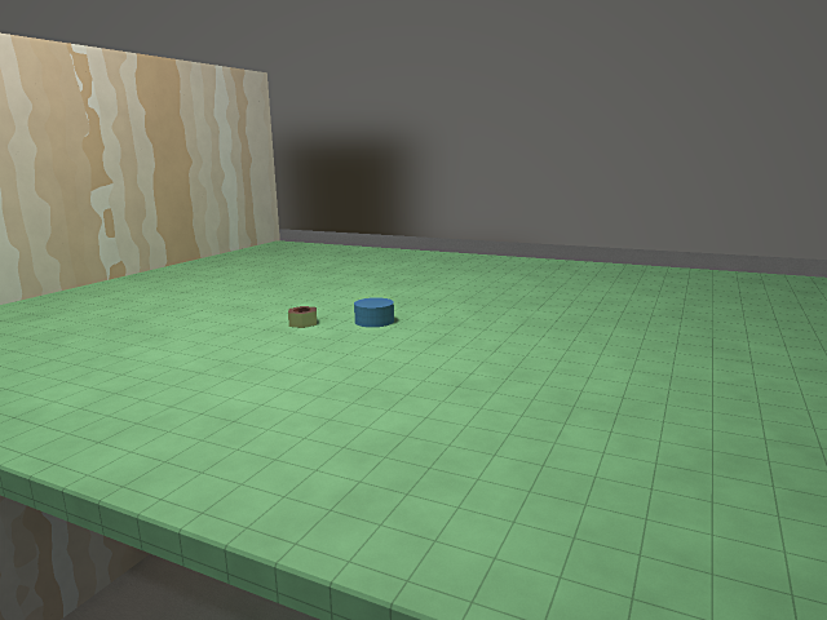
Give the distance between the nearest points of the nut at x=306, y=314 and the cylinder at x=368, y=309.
About 5.3 cm
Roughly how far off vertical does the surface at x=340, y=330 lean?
About 90°
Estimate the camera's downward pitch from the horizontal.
About 16°
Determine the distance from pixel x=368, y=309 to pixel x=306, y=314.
About 8.7 cm
